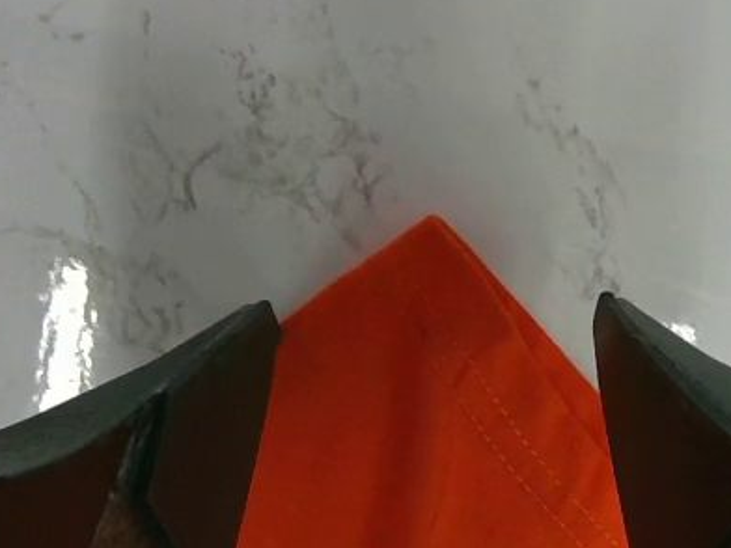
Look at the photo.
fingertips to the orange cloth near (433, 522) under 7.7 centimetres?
Yes.
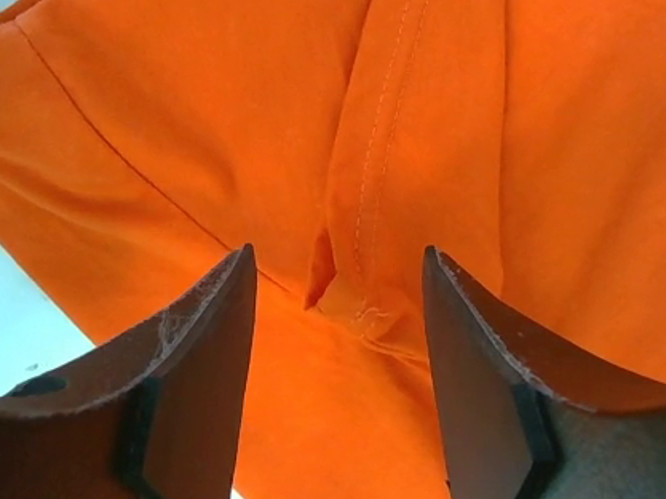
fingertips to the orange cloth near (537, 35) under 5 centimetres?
No.
